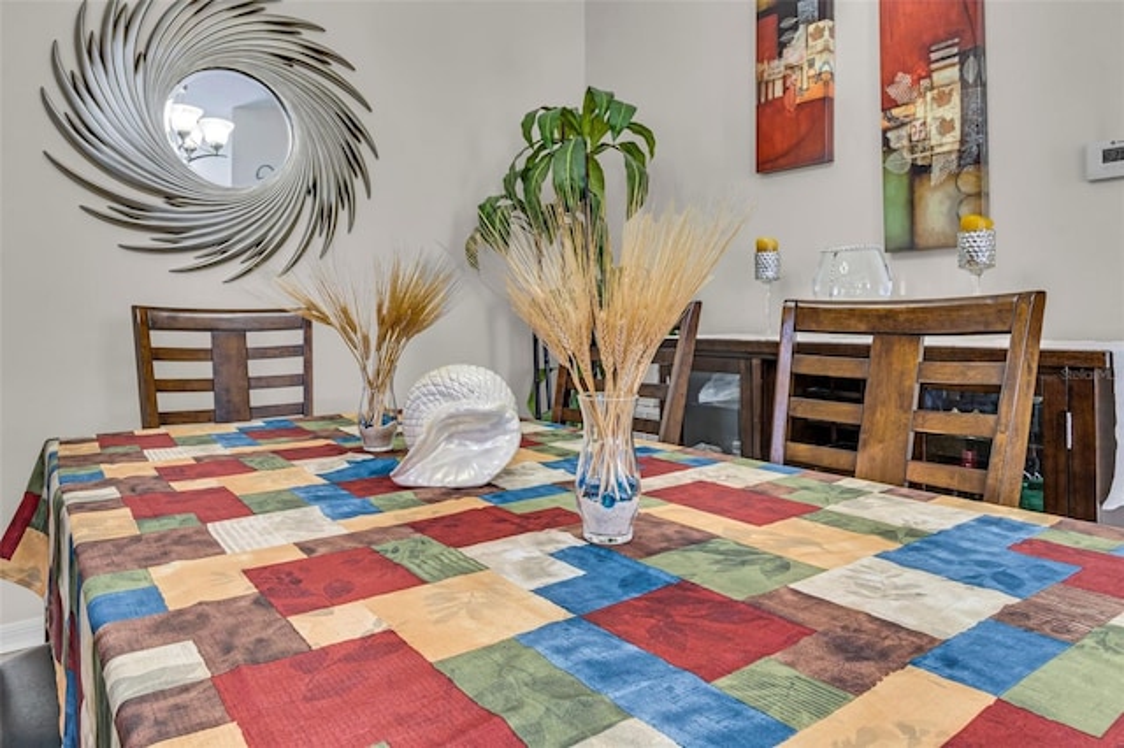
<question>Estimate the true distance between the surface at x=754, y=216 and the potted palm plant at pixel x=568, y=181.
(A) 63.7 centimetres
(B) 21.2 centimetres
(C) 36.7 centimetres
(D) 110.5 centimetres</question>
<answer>A</answer>
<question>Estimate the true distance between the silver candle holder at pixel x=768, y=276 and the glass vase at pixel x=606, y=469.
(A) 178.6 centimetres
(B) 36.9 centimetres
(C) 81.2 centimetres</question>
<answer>A</answer>
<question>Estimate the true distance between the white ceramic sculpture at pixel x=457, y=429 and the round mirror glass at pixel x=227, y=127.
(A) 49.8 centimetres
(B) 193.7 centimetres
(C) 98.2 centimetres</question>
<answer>B</answer>
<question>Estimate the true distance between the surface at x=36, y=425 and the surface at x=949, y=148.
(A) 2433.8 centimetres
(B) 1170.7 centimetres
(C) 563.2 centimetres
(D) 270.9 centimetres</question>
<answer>D</answer>
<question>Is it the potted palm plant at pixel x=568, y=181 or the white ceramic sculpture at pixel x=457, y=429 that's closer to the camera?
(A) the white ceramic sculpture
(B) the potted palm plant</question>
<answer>A</answer>
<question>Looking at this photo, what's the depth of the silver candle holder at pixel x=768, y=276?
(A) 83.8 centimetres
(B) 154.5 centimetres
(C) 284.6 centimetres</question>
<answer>C</answer>
